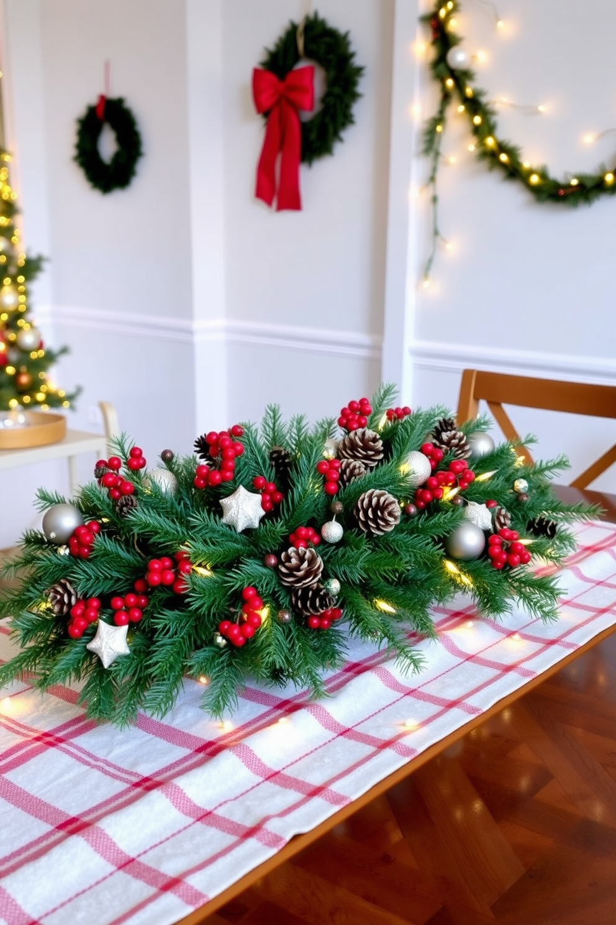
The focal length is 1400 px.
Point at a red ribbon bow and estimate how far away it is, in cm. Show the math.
Pixel: (282, 132)
Edges: (278, 209), (291, 70)
Size in pixels = sqrt((291 - 278)**2 + (209 - 70)**2) = 140 px
True size ~ 36.5 cm
Depth = focal length * true size / size in pixels = 1400 * 36.5 / 140 = 365.0 cm
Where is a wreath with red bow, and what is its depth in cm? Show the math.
Pixel: (297, 96)
Edges: (276, 206), (324, 20)
Size in pixels = sqrt((324 - 276)**2 + (206 - 20)**2) = 192 px
True size ~ 49.5 cm
Depth = focal length * true size / size in pixels = 1400 * 49.5 / 192 = 360.9 cm
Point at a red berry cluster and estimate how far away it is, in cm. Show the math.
Pixel: (223, 453)
Edges: (204, 487), (237, 424)
Size in pixels = sqrt((237 - 204)**2 + (487 - 424)**2) = 71 px
True size ~ 9.7 cm
Depth = focal length * true size / size in pixels = 1400 * 9.7 / 71 = 191.3 cm
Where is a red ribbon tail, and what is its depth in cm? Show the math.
Pixel: (290, 160)
Edges: (285, 100), (289, 209)
Size in pixels = sqrt((289 - 285)**2 + (209 - 100)**2) = 109 px
True size ~ 28.7 cm
Depth = focal length * true size / size in pixels = 1400 * 28.7 / 109 = 368.6 cm
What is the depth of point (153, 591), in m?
1.846
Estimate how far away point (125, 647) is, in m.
1.814
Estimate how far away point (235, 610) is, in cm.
182.7
